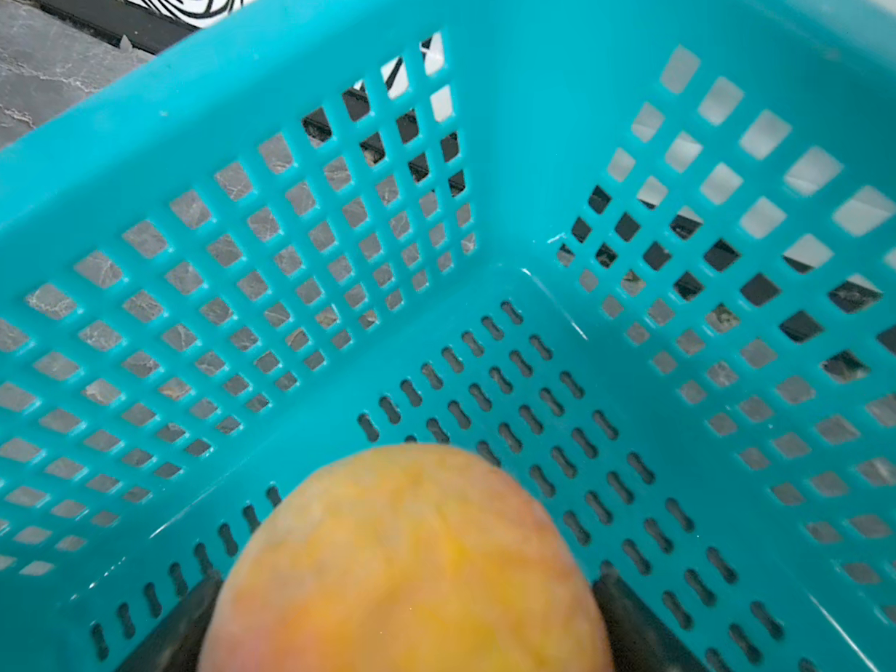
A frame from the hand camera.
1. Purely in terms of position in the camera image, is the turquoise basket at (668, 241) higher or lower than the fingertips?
Higher.
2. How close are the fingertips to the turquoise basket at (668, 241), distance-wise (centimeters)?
9.4 centimeters.
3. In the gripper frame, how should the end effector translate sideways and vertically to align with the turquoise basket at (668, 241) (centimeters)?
Right: 6.7 centimeters / up: 3.8 centimeters.
